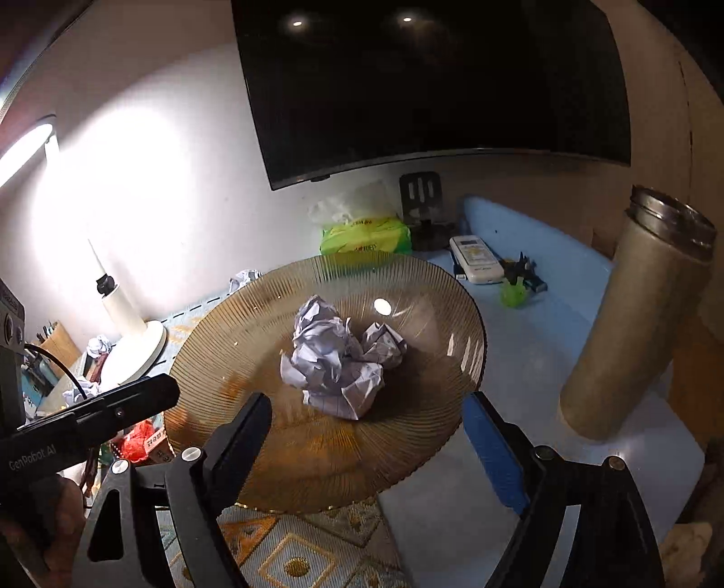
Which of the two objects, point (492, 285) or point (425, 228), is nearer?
point (492, 285)

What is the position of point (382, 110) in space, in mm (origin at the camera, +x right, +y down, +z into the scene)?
(22, -260, 274)

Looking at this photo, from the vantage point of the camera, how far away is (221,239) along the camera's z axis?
1.335ft

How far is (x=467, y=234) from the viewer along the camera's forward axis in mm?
448

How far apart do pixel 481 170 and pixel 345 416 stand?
480mm

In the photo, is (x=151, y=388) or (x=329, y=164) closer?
(x=151, y=388)

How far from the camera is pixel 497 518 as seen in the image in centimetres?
14.0

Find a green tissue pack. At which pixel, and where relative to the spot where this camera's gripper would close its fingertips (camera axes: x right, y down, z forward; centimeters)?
(362, 235), offset (-0.5, -15.8, 25.6)

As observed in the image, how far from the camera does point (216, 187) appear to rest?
0.357 meters

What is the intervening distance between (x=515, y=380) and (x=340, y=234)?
0.303 metres

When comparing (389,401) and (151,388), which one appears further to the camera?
(389,401)

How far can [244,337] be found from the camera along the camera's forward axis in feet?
0.960

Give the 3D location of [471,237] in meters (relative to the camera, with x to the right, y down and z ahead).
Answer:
(0.176, -0.138, 0.426)

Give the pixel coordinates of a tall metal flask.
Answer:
[634, 316]

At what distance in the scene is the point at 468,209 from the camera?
0.429 metres

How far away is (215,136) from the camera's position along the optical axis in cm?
30.9

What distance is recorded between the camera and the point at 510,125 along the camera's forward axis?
1.049ft

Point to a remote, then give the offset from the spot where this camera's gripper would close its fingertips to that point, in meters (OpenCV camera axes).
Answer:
(475, 262), offset (0.154, -0.118, 0.235)

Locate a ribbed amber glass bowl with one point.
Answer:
(217, 326)

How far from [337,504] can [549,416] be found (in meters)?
0.185

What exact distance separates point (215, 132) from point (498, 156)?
1.644 feet
